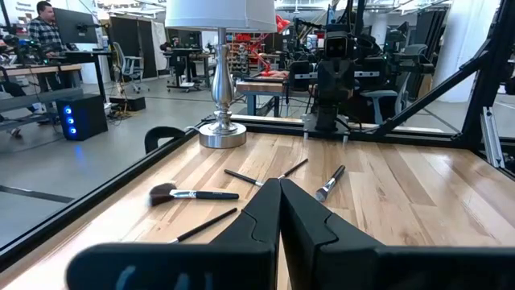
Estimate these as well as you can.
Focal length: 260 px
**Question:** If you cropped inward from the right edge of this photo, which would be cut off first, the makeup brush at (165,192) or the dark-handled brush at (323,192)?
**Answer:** the dark-handled brush

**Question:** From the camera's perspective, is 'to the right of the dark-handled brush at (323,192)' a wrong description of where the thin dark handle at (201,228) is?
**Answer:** yes

